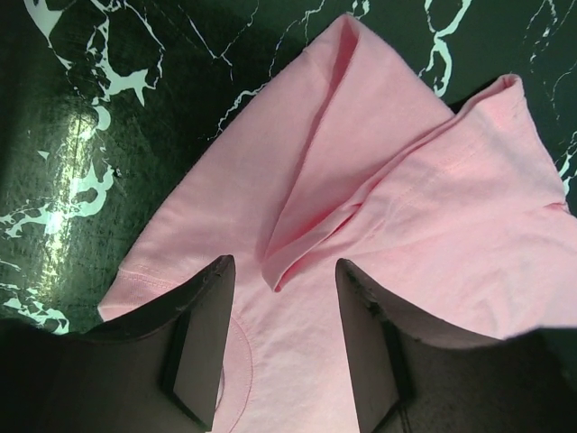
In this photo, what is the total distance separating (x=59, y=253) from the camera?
0.162m

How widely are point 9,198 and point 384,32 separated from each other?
0.608ft

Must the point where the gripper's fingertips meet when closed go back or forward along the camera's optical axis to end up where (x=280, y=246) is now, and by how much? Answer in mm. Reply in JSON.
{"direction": "forward", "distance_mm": 33}

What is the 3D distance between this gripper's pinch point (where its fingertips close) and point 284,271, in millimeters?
18

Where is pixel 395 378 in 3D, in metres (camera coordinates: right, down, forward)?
(0.020, 0.030, 0.066)

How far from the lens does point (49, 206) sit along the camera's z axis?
0.505 feet

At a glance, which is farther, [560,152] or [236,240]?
[560,152]

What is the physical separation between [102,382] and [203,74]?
0.134m

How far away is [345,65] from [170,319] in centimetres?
13.6

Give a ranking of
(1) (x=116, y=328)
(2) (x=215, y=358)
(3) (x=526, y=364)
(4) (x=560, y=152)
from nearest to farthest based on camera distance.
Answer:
1. (3) (x=526, y=364)
2. (1) (x=116, y=328)
3. (2) (x=215, y=358)
4. (4) (x=560, y=152)

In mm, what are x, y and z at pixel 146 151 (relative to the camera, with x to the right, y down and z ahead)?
(-64, -31, 157)

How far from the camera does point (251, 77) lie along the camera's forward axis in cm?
15.9

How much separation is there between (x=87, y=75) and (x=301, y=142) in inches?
3.77

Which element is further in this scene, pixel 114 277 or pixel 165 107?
pixel 114 277

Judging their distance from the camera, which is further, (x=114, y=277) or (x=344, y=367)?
(x=344, y=367)

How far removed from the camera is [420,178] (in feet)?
0.620

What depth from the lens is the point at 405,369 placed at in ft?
0.198

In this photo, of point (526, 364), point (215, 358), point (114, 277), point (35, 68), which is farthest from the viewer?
point (114, 277)

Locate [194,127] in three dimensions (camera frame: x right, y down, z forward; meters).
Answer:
(-0.043, -0.042, 0.159)

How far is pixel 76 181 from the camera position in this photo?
15.4cm

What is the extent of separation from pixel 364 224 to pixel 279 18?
0.333 ft

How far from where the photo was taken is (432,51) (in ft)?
0.585

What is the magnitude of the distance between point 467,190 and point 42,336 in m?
0.210

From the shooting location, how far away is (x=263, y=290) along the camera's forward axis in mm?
200

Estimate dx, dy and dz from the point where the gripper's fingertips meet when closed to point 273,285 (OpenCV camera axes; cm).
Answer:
(-0.6, 1.2, 2.0)

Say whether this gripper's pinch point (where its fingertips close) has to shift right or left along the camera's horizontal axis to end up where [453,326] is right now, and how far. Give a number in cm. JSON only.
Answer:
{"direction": "right", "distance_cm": 3.9}

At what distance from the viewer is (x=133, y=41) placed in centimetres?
14.1
